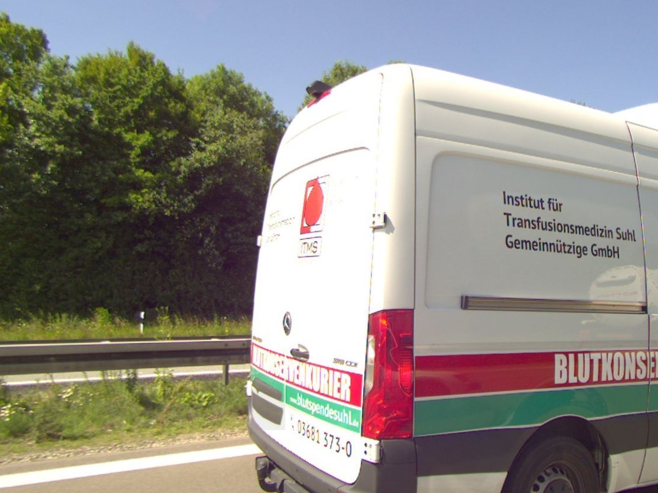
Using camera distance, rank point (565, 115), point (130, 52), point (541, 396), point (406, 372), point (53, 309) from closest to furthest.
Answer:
point (130, 52)
point (406, 372)
point (541, 396)
point (565, 115)
point (53, 309)

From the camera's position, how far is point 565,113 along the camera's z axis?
11.2 feet

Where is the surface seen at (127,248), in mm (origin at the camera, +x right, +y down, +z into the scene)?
(-9436, 127, 28336)

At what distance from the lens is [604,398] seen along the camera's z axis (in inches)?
125

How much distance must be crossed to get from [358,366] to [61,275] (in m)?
26.8

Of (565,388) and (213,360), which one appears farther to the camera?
(565,388)

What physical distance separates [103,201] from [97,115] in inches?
1110

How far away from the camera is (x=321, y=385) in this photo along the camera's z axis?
2.52 m

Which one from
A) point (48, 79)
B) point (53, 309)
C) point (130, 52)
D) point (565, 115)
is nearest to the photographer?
point (48, 79)

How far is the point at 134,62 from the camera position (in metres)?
2.31

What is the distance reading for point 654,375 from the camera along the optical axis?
337cm

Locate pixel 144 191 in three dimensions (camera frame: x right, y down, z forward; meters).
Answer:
(-8.22, -2.30, 27.06)

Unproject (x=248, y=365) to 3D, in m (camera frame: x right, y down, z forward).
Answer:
(-0.32, 0.47, 2.36)

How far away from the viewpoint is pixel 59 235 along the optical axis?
89.3 feet

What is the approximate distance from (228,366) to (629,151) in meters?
2.85

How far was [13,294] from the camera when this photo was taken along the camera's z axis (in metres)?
26.0

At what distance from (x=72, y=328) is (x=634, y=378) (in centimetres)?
2319

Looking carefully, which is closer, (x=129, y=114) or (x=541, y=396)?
(x=129, y=114)

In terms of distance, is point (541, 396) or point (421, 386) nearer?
point (421, 386)

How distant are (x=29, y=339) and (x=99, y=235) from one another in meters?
8.56

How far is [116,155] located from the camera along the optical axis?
2827 cm

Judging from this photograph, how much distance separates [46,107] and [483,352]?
2.16 meters

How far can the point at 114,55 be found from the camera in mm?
2286
